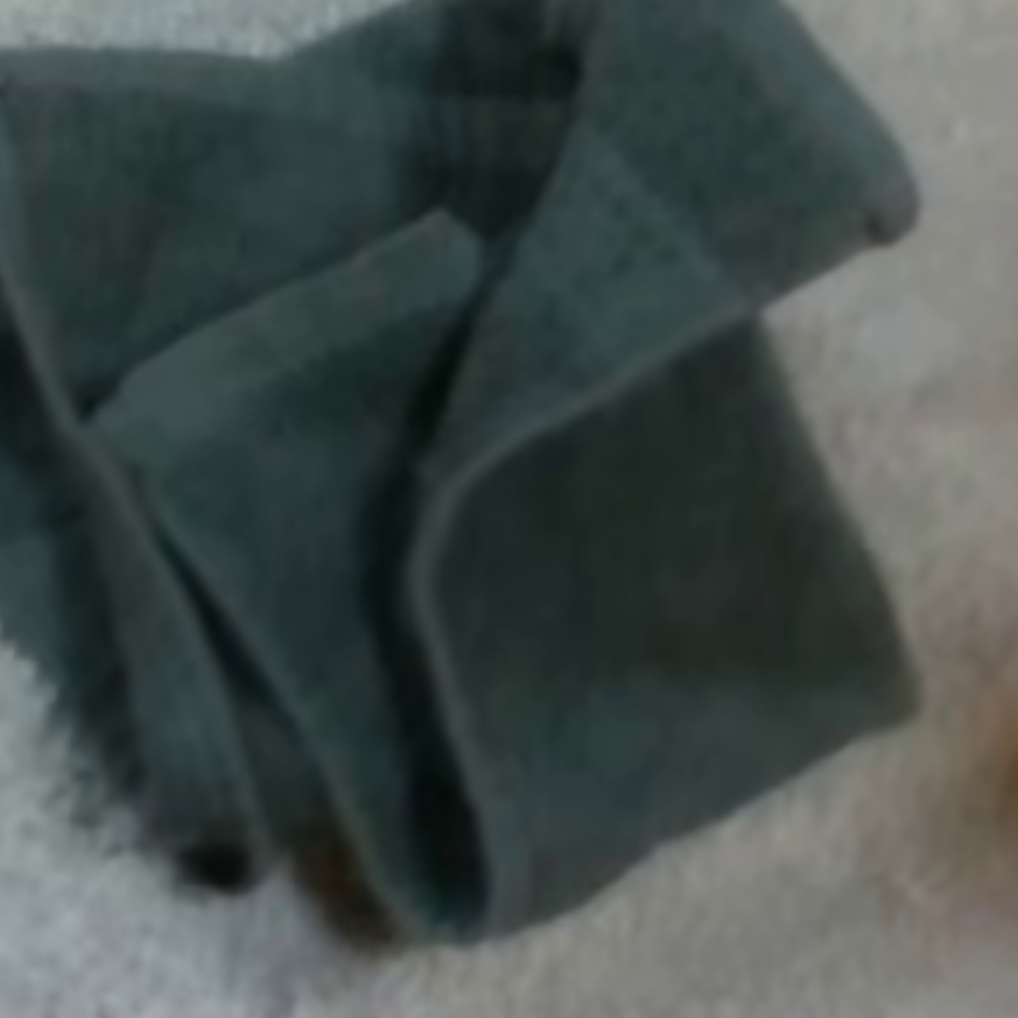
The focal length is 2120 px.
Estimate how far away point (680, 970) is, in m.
0.31
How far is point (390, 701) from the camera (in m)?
0.29
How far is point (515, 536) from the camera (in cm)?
31.2
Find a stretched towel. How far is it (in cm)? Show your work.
Position in the image: (334, 404)
Endpoints: (306, 49), (489, 933)
Apparent span = sqrt((489 - 306)^2 + (933 - 49)^2) = 903 px
True span ≈ 13.3 cm
Distance = focal length * true span / apparent span = 2120 * 13.3 / 903 = 31.2 cm
